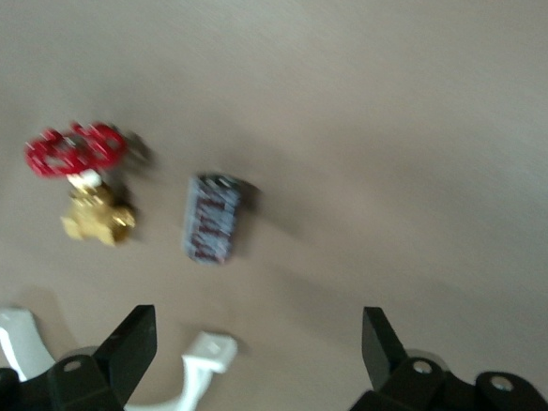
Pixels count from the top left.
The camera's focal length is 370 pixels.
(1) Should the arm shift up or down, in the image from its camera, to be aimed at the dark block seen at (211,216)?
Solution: Up.
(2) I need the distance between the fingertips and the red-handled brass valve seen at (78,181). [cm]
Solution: Approximately 13.7 cm.
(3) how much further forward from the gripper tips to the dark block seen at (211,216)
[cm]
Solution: Approximately 4.0 cm.
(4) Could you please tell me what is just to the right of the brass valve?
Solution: A small dark patterned block
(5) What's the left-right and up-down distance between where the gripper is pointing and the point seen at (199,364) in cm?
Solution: Left 4.3 cm, then down 5.6 cm.
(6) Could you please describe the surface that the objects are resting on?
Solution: The objects are on a plain, smooth, greyish-beige surface.
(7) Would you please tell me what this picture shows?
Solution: A slightly blurry view from above shows a brass valve with a red handwheel, a small dark patterned block and a curved white object on a plain surface, with black gripper fingers at the bottom edge.
